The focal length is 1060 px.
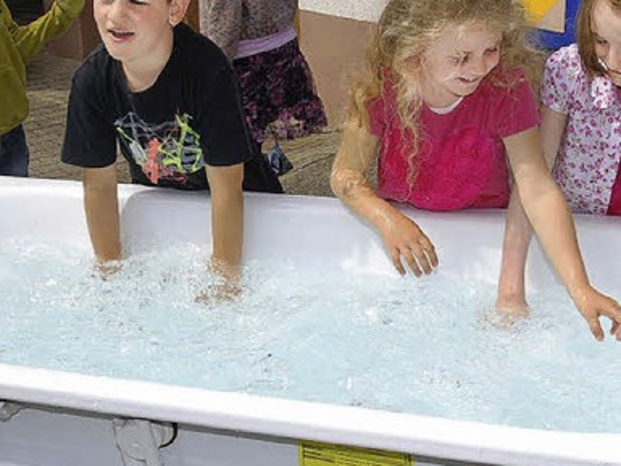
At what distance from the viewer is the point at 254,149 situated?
2.81 metres

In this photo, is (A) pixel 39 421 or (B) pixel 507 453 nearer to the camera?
(B) pixel 507 453

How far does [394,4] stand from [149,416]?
1124 millimetres

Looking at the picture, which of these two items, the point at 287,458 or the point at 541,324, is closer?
the point at 287,458

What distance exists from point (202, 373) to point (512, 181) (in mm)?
854

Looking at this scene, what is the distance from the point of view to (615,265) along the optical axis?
2537mm

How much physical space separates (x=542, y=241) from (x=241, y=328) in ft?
2.53

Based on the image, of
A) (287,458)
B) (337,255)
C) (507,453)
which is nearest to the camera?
(507,453)

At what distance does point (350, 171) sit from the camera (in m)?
2.60

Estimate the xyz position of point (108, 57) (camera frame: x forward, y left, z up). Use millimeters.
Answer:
(2618, 500, 436)

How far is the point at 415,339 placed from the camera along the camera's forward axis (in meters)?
2.53

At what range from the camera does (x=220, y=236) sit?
265cm

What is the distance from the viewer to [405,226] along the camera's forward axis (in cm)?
247

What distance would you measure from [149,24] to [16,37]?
99cm

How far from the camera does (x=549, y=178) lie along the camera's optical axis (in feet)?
7.79

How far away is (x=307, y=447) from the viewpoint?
188 centimetres

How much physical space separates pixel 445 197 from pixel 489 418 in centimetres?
63

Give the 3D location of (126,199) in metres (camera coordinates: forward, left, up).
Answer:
(2.86, 0.50, 0.09)

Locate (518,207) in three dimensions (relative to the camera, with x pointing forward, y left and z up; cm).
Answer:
(245, -48, 6)

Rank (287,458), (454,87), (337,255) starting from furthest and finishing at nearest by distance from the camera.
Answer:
(337,255) → (454,87) → (287,458)

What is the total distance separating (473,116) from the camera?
2.47 m

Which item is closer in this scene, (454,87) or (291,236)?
(454,87)

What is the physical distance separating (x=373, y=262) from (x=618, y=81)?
77cm
